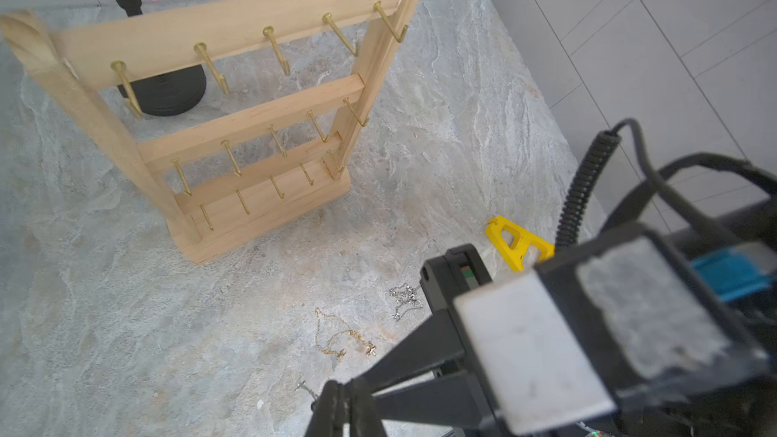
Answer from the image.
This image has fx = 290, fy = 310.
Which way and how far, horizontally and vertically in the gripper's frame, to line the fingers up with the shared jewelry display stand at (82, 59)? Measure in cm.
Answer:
Left: 11.8 cm / up: 9.0 cm.
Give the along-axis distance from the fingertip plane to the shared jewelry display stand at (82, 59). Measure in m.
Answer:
0.085 m.
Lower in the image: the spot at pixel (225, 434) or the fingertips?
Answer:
The spot at pixel (225, 434).
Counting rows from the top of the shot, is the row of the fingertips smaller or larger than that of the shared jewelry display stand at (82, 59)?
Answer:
Larger.
